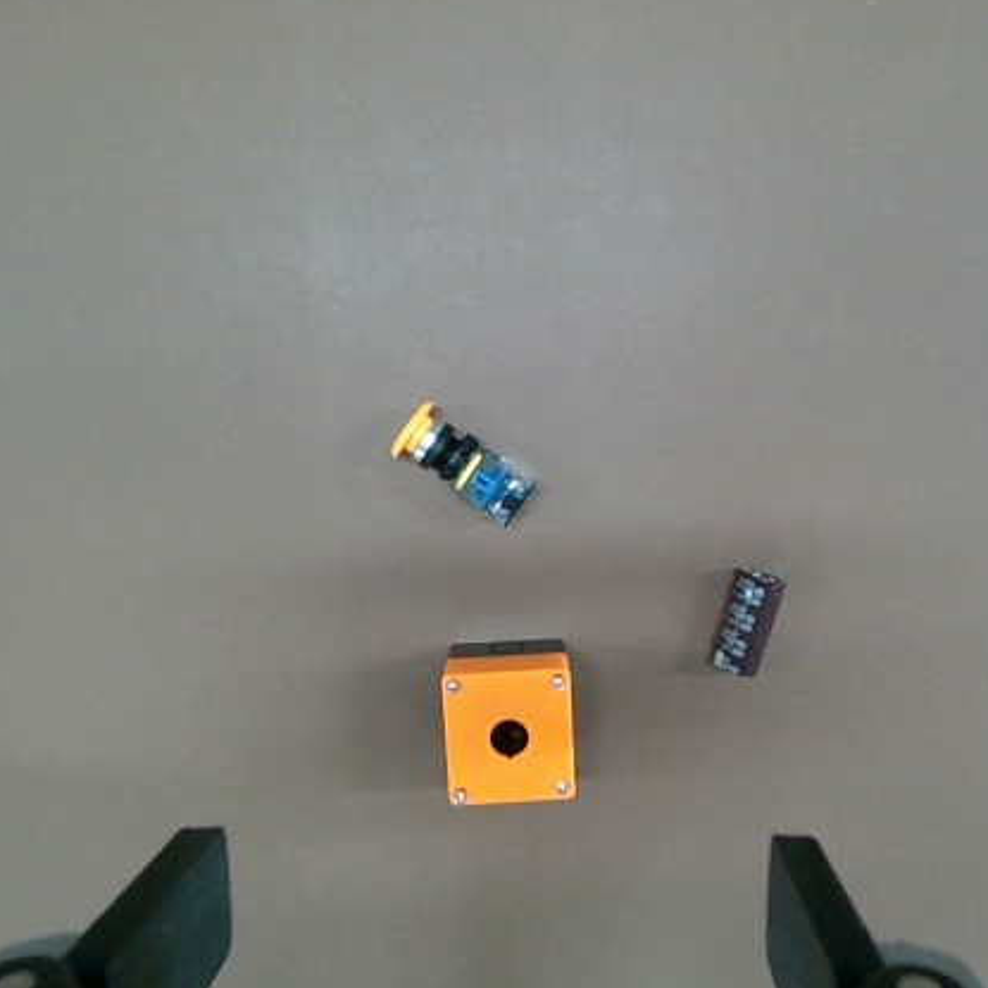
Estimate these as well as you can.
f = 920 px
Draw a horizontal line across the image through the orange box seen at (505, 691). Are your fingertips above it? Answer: no
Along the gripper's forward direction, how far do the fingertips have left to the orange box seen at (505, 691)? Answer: 34.5 cm
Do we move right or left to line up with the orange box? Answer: left
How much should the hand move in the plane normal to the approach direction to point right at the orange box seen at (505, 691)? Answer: 2.1 cm to the left; 7.5 cm down
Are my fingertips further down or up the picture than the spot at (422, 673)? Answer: down
